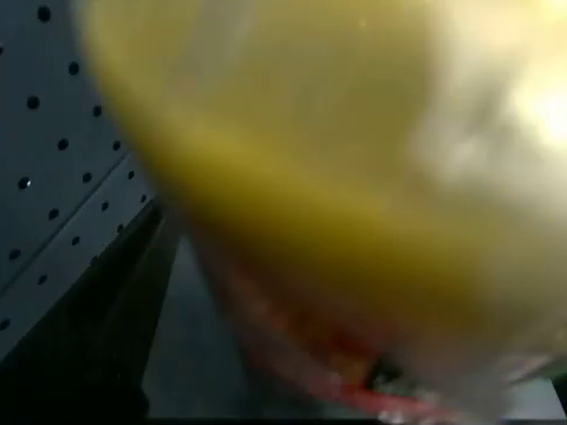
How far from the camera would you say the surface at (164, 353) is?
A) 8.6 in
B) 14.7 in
A)
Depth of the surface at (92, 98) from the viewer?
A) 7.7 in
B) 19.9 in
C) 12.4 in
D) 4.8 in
A)
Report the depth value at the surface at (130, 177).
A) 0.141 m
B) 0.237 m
B)
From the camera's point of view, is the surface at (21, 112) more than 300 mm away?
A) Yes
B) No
B)
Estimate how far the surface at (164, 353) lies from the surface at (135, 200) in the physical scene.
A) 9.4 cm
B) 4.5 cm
A)
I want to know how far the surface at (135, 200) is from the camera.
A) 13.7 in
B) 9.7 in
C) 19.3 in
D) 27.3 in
B)
